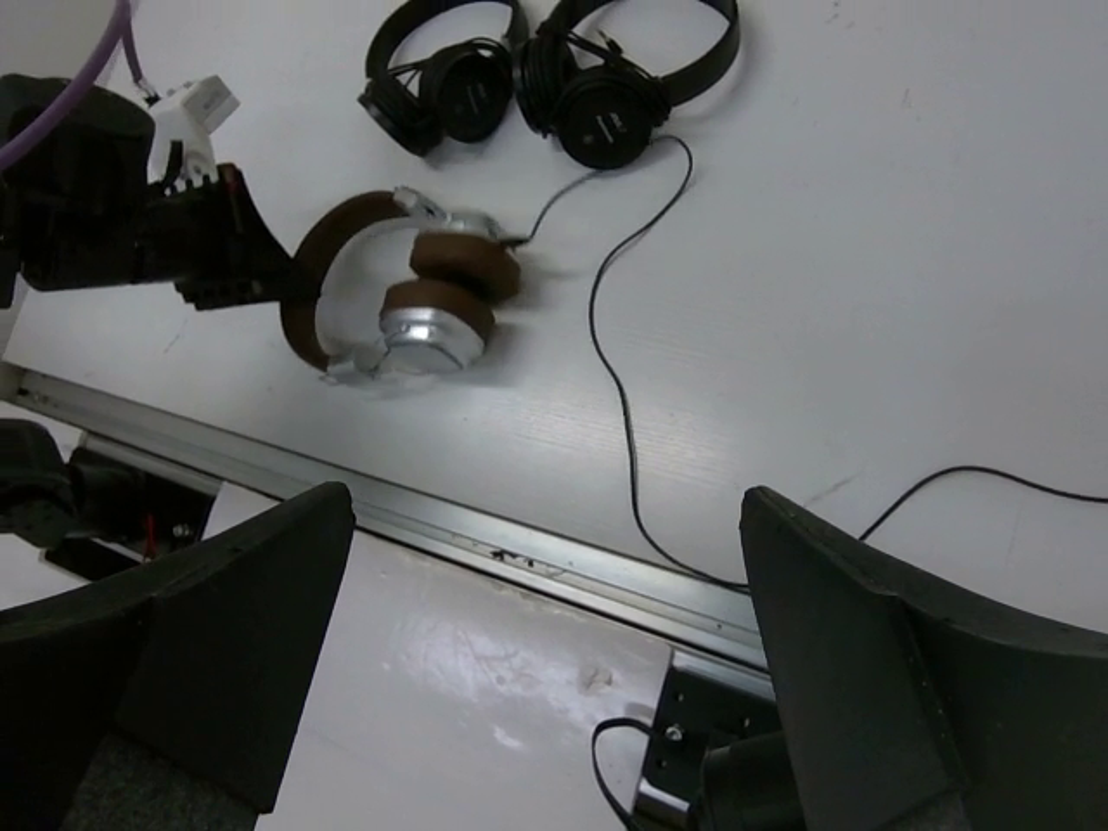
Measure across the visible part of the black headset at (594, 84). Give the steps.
True size ≈ 14.2 cm
Endpoints: (515, 84), (714, 84)
Size in pixels = 714 − 515 = 199 px
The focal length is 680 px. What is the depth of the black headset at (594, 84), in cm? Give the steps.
Distance from the camera = focal length × true size / size in pixels = 680 × 14.2 / 199 = 48.5 cm
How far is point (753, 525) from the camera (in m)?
0.141
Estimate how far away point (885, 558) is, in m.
0.100
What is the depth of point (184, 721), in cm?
8.6
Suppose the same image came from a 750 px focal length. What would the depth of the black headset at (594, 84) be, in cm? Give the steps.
Distance from the camera = focal length × true size / size in pixels = 750 × 14.2 / 199 = 53.5 cm
